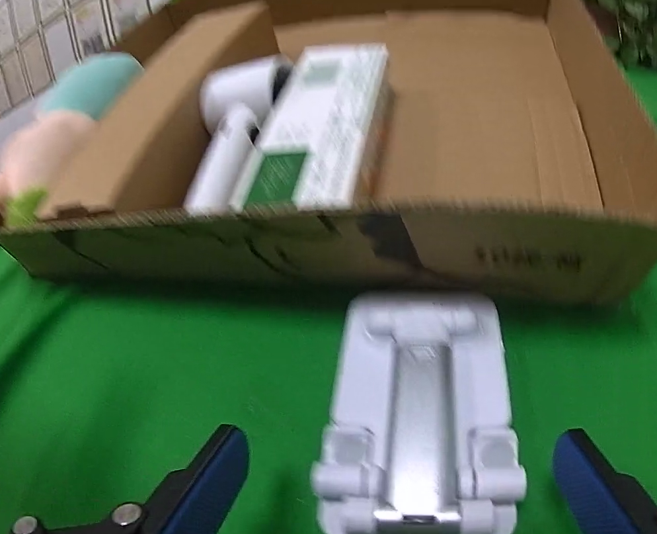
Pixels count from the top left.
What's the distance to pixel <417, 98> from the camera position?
~27.6 cm

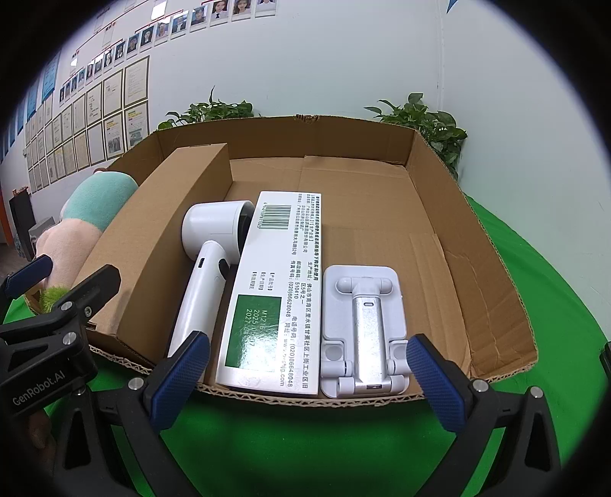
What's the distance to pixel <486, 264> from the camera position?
~15.6 cm

